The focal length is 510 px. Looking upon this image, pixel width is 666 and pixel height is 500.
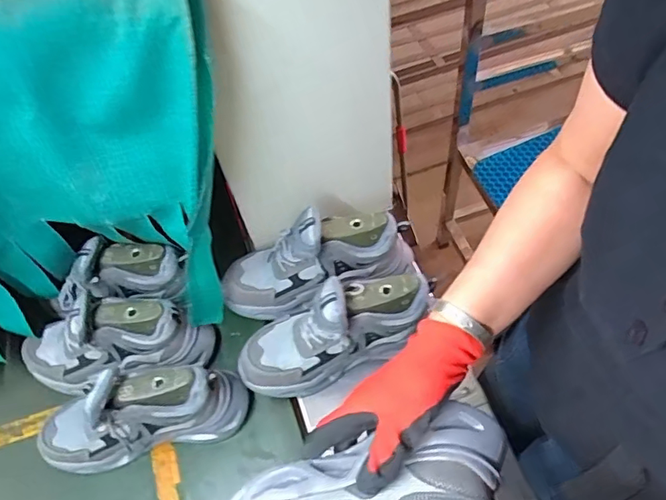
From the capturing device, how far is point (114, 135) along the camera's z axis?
58.2 centimetres

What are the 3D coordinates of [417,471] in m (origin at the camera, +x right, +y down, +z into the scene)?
(0.068, 0.178, 0.413)

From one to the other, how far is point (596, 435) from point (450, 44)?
167.5 centimetres

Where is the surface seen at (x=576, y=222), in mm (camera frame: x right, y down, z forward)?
(197, -22, 415)

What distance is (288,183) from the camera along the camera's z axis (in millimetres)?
744

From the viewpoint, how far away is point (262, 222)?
2.562 ft

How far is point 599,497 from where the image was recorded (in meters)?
0.429

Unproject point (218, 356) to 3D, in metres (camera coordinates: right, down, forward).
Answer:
(-0.180, 0.167, 0.806)

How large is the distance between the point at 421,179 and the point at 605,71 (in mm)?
1517

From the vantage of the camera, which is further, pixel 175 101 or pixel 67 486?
pixel 67 486

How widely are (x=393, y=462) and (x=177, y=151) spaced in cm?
42.0

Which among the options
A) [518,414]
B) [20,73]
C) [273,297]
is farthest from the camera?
[273,297]

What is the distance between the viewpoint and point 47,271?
769mm

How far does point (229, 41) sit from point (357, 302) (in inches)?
13.00

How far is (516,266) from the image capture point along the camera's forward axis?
1.363 ft

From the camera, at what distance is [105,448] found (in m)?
0.698

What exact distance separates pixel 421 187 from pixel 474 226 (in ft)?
0.946

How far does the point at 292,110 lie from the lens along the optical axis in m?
0.657

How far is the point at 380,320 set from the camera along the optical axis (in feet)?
2.125

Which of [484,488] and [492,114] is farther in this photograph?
[492,114]

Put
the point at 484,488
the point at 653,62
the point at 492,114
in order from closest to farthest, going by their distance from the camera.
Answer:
1. the point at 653,62
2. the point at 484,488
3. the point at 492,114

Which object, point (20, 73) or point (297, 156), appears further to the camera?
point (297, 156)

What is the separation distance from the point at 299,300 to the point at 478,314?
387mm
